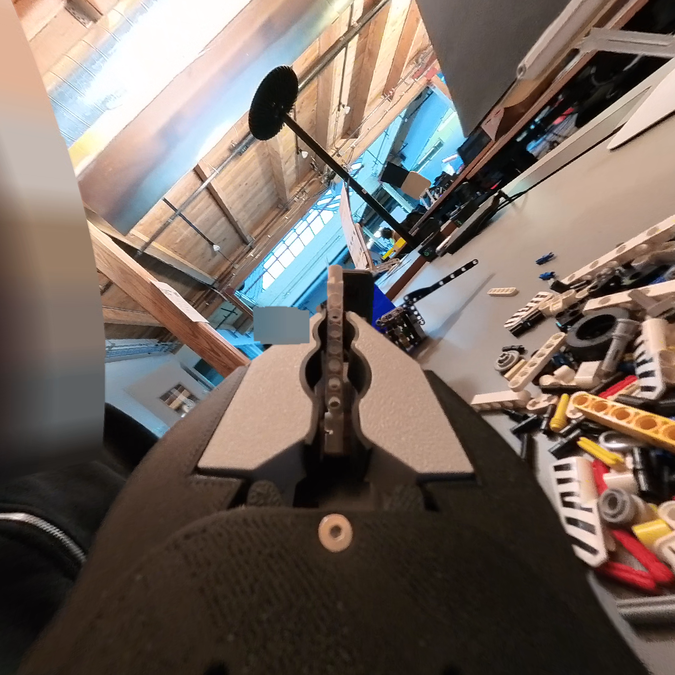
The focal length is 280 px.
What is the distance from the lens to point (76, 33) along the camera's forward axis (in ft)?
6.24

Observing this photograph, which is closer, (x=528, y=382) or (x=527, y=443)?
(x=527, y=443)

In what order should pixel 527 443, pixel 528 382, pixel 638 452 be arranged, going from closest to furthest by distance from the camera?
pixel 638 452 < pixel 527 443 < pixel 528 382

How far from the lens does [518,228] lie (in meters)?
0.41

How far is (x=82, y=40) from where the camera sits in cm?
155.7

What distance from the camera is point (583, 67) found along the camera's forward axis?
127.1 cm

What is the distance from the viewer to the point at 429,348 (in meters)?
0.34

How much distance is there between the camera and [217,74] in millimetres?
2183

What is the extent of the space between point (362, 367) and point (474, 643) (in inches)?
2.69

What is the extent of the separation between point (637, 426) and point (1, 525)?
0.38 m

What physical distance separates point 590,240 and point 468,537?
11.15 inches

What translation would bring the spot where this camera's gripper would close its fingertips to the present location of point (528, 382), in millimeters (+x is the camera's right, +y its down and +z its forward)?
(107, 40, 7)

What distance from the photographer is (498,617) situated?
41mm

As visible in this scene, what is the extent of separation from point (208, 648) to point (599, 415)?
0.446 ft

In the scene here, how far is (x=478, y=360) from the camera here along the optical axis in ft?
0.78

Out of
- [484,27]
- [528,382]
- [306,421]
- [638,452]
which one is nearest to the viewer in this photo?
[306,421]

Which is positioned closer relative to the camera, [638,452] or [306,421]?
[306,421]

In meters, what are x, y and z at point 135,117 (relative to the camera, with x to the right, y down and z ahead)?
(-1.502, -1.630, 2.103)

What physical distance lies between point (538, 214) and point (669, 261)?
11.17 inches

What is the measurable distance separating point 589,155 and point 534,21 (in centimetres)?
18.5

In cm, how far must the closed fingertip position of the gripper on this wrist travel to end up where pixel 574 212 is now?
30.9

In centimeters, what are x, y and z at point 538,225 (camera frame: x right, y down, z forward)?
(24.9, -13.9, 35.1)

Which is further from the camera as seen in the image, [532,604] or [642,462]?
[642,462]

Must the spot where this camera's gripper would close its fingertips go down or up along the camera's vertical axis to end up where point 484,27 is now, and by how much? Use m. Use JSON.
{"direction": "up", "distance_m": 0.373}

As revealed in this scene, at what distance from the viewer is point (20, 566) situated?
0.19 m

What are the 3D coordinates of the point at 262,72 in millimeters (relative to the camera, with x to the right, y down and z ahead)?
(-591, -2094, 2242)

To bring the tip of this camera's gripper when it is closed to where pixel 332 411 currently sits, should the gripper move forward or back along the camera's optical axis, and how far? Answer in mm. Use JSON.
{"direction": "back", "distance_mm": 35}
